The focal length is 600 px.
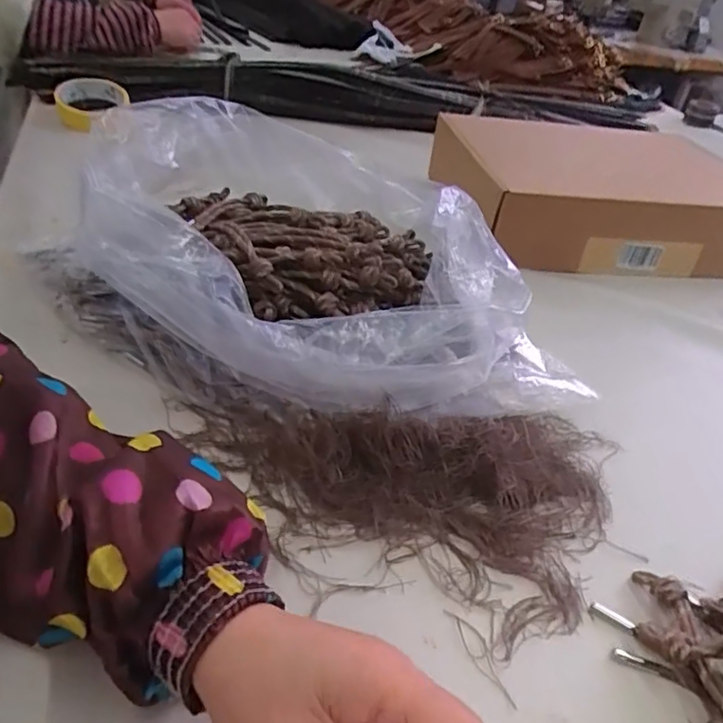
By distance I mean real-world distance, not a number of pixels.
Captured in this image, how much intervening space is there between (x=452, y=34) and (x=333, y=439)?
1411mm

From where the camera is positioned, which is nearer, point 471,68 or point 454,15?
point 471,68

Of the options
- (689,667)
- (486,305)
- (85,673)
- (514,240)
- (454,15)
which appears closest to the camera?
(85,673)

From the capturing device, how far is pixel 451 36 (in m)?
1.472

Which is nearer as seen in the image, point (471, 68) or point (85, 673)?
point (85, 673)

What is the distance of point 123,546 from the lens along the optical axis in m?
0.236

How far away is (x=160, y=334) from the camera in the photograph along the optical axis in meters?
0.413

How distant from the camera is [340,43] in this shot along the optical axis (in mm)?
1399

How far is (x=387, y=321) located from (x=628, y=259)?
0.408 metres

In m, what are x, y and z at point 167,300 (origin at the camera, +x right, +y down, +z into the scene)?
(-0.127, -0.040, 0.392)

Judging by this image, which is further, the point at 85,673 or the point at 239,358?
the point at 239,358

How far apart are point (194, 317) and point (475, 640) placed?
250mm

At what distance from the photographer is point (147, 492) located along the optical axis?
0.251m

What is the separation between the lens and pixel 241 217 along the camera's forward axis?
49.3 cm

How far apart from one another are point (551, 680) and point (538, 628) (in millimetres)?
27

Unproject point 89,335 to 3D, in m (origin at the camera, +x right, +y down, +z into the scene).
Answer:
(-0.211, -0.020, 0.465)

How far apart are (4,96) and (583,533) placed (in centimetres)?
134.6

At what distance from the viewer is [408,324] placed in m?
0.375

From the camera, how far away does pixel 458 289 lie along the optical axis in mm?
444

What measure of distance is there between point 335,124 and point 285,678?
3.034ft

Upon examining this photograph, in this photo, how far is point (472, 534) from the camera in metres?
0.365

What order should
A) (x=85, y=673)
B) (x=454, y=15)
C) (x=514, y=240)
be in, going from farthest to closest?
(x=454, y=15) > (x=514, y=240) > (x=85, y=673)

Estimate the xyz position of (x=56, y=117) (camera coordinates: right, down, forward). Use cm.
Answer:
(-41.8, -33.5, 82.2)
